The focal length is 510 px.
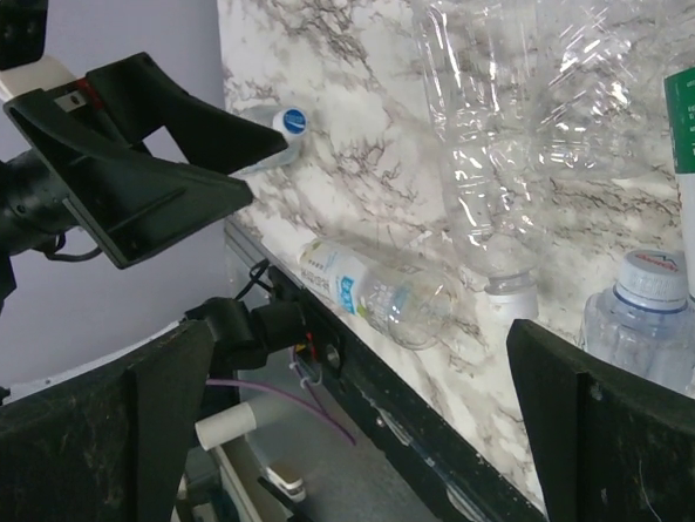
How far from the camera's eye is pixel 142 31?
698 millimetres

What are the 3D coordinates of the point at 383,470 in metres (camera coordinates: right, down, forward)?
(0.044, 0.249, 0.598)

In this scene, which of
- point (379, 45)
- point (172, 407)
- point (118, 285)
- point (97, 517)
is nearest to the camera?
point (97, 517)

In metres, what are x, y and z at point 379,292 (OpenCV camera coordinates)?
(0.025, 0.025, 0.400)

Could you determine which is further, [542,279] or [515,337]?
[542,279]

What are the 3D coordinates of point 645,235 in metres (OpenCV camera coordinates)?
(0.161, -0.014, 0.264)

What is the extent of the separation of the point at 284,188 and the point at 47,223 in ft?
1.105

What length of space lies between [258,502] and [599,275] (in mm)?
2249

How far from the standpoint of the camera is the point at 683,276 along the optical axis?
0.729ft

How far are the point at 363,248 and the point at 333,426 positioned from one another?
0.292 m

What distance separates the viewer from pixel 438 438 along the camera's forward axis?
0.486 metres

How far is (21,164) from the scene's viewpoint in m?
0.329

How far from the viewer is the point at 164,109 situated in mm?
365

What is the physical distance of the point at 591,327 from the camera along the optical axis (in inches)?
9.74

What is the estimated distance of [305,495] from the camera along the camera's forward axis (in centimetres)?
88.5

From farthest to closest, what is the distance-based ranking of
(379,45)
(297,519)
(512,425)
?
(297,519) → (379,45) → (512,425)

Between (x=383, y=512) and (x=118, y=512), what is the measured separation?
600 mm

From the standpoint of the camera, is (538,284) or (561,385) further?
(538,284)

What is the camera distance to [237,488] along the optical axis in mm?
2381

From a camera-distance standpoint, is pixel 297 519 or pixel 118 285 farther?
pixel 297 519

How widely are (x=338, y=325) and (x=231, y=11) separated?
42.3cm

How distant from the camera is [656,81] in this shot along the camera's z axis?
240 mm
